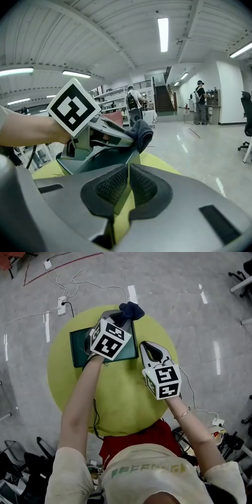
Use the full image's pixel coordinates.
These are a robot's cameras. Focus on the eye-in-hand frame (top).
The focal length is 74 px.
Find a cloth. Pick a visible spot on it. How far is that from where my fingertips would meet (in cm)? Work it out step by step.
Where the fingertips would meet: at (124, 162), depth ≈ 10.7 cm
Cloth: at (143, 133), depth ≈ 19.0 cm
Ahead = object depth - fingertip depth = 19.0 - 10.7 = 8.3 cm
Right of the fingertips ≈ 4.4 cm
Down from the fingertips ≈ -3.9 cm
Distance = √(ahead² + right² + down²) = √(8.3² + 4.4² + (-3.9)²) = 10.2 cm
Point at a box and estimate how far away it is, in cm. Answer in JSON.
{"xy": [97, 160], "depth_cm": 17.6}
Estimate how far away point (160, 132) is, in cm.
231.5
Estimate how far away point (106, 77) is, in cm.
374.4
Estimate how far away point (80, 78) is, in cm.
297.4
